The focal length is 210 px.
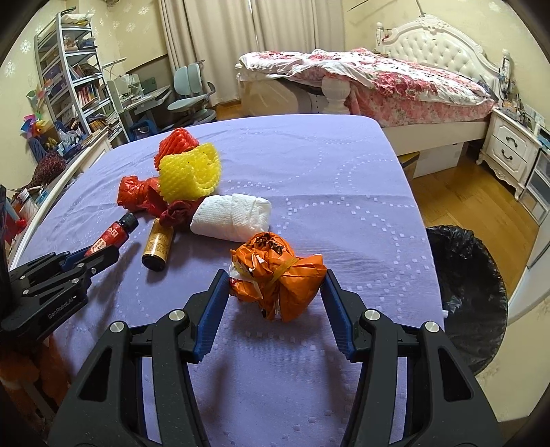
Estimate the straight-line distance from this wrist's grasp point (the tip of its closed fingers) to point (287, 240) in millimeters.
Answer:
52

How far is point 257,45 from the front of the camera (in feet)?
6.709

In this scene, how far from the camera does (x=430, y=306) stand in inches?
4.42

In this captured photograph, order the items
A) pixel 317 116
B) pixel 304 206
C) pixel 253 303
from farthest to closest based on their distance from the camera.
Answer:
pixel 317 116, pixel 304 206, pixel 253 303

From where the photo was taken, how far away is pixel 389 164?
0.749 feet

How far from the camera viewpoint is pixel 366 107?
0.612 m

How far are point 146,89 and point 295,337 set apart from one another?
10.107ft

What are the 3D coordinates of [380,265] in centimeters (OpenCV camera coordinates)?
(7.9, 3.3, 14.4)

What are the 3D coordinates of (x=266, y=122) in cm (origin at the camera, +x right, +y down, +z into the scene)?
(-1.7, -19.0, 37.2)

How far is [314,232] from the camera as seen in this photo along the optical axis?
0.580ft

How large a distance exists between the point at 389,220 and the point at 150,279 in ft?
0.734

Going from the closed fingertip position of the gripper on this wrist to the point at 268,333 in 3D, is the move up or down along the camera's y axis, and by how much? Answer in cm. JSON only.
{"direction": "down", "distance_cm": 3.6}

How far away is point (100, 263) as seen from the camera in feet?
0.442

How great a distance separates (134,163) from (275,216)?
0.360 meters

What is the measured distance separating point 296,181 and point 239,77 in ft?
6.918

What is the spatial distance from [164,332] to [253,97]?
196.6 centimetres

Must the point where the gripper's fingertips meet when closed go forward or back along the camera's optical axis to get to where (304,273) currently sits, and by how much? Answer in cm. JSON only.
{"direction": "back", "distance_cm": 2.3}

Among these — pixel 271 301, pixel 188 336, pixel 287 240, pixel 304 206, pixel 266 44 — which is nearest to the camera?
pixel 188 336

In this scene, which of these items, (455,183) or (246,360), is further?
(455,183)

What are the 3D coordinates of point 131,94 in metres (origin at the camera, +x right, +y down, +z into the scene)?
(-1.553, -1.381, 1.575)

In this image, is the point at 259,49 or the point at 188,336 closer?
the point at 188,336

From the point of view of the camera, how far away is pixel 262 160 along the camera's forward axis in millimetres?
271

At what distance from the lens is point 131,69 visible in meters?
1.711

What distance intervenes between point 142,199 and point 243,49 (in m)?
2.870

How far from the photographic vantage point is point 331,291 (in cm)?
9.5

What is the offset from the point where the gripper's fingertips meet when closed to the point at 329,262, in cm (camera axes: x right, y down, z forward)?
(3.9, -0.6, 2.5)

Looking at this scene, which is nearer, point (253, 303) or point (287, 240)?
point (253, 303)
